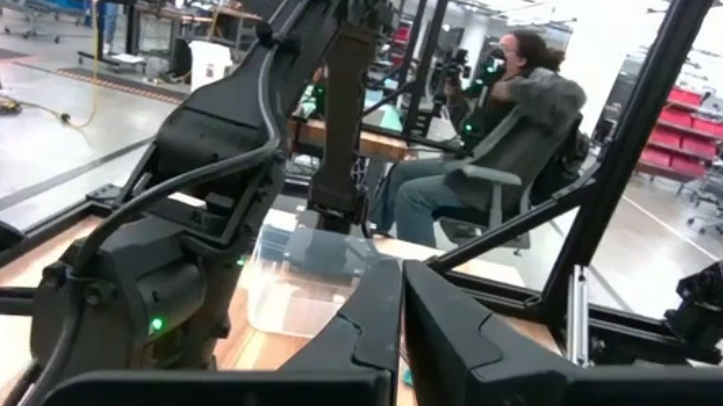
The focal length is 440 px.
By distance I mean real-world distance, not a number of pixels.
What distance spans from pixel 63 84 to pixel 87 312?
524.7cm

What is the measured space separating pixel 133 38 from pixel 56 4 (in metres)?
0.882

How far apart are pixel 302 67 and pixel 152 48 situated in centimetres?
587.7

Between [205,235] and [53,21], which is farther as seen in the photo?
[53,21]

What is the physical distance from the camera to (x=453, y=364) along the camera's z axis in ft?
0.216

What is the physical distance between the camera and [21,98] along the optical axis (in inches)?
147.33

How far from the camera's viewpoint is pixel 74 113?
146.77 inches

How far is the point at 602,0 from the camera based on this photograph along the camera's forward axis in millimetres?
4402

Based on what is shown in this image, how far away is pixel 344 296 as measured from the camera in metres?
0.624

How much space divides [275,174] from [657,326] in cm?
74.5

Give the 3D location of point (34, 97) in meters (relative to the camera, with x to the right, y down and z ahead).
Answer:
(-2.870, -0.930, 3.832)

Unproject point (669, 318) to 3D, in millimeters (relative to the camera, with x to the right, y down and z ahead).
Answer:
(519, 195, 732)

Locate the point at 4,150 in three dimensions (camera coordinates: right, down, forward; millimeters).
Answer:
(-2307, -342, 2821)

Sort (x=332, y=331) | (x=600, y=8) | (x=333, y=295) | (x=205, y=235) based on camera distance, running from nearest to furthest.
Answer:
(x=332, y=331) → (x=205, y=235) → (x=333, y=295) → (x=600, y=8)

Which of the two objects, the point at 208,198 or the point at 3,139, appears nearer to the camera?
the point at 208,198

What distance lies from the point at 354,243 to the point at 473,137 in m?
1.278

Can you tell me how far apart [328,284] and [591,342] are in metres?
0.423

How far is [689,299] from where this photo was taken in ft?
2.275

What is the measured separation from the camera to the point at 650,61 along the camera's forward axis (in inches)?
21.98

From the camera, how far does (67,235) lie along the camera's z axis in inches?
23.77

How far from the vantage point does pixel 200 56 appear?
15.932ft

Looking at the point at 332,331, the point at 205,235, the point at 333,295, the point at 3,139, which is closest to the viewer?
the point at 332,331
